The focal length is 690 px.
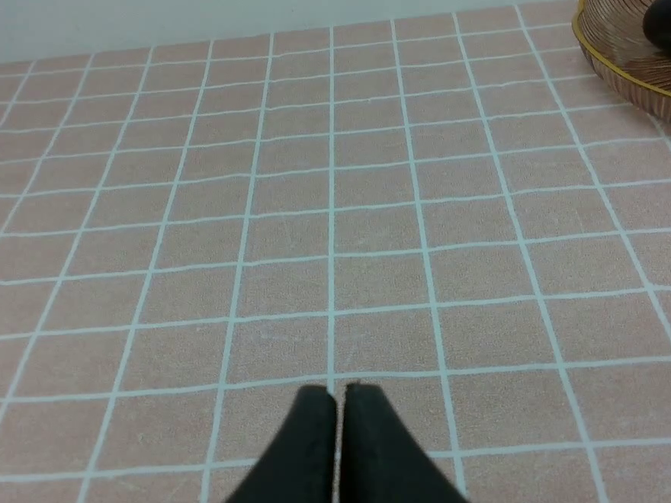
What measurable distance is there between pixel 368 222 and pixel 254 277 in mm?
66

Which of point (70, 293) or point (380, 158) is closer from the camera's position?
point (70, 293)

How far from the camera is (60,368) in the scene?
0.30 meters

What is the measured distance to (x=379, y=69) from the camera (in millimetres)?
471

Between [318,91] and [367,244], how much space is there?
158mm

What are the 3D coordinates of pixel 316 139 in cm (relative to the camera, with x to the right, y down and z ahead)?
(-1.1, -6.7, 41.4)

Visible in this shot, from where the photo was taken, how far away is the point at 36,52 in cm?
52.8

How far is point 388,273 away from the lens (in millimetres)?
324

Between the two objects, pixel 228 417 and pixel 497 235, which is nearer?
pixel 228 417

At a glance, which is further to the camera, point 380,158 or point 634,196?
point 380,158

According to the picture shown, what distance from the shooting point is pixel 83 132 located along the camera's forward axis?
17.56 inches

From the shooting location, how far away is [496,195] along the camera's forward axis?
35.9cm

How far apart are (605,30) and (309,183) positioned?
0.693ft

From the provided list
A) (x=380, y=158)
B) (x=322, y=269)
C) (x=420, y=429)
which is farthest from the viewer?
(x=380, y=158)

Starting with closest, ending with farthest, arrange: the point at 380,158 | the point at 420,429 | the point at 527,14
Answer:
the point at 420,429
the point at 380,158
the point at 527,14

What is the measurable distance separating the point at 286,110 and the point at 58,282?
182 mm

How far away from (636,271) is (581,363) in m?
0.06

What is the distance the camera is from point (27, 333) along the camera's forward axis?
31.6cm

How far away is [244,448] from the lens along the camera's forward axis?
0.26 metres

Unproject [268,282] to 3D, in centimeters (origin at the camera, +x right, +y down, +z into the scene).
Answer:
(-3.2, 1.5, 32.7)

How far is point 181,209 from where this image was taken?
376 millimetres

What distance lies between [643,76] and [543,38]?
0.300 feet

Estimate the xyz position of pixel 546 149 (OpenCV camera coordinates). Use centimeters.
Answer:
(11.6, -5.6, 38.5)
